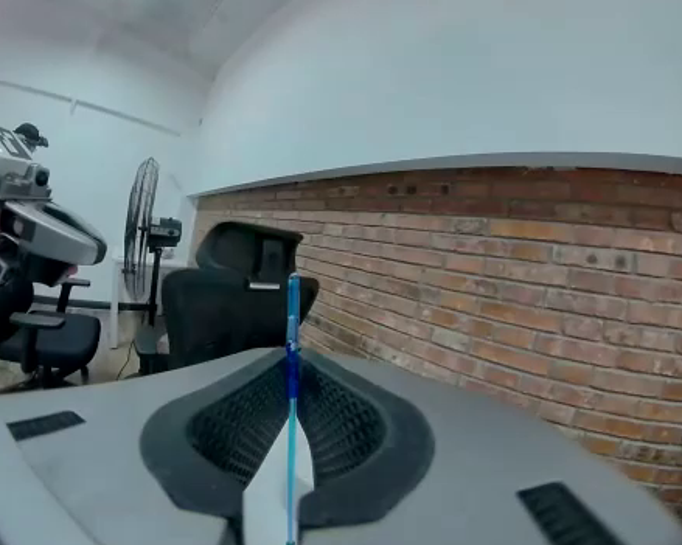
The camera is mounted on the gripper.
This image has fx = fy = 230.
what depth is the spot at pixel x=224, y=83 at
Somewhere near 1846 mm.

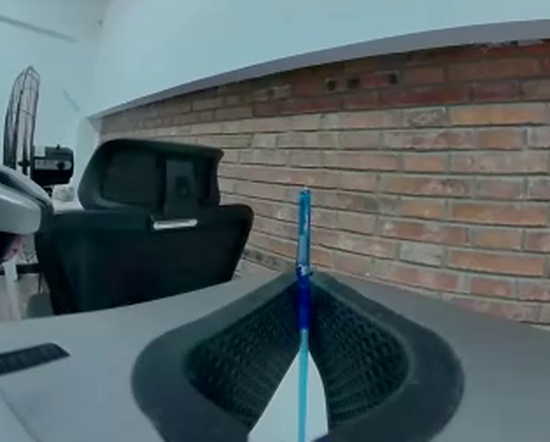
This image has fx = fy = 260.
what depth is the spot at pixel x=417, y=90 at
Somewhere near 574 mm.

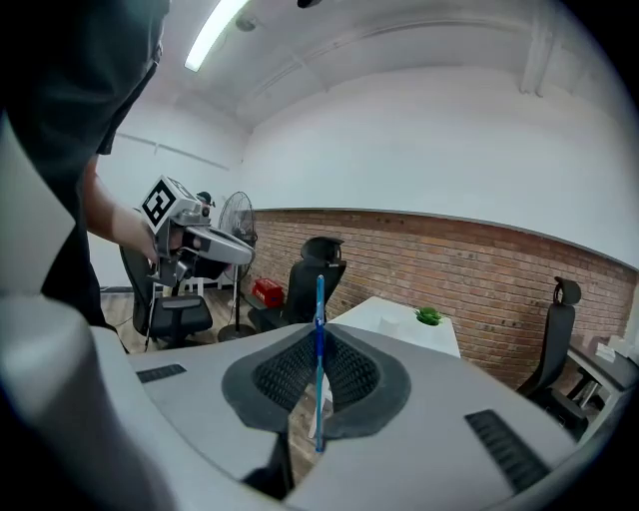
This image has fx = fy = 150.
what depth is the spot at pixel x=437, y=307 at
Somewhere near 910 mm.

